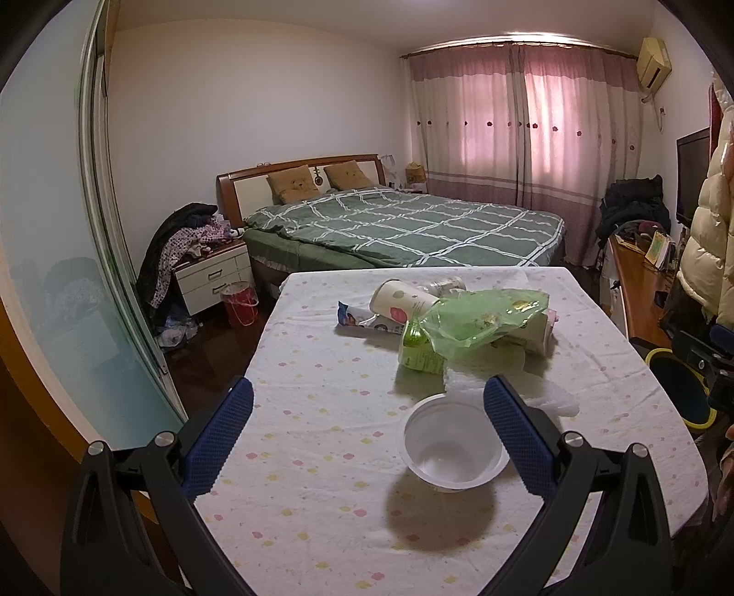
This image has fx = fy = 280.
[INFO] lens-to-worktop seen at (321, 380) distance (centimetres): 34.3
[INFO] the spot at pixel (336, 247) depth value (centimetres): 143.5
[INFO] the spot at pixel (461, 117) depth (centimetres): 270.8
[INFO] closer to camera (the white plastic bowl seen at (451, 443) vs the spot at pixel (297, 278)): white plastic bowl seen at (451, 443)
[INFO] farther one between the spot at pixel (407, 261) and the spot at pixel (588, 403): spot at pixel (407, 261)
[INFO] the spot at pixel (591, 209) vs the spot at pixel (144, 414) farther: spot at pixel (591, 209)
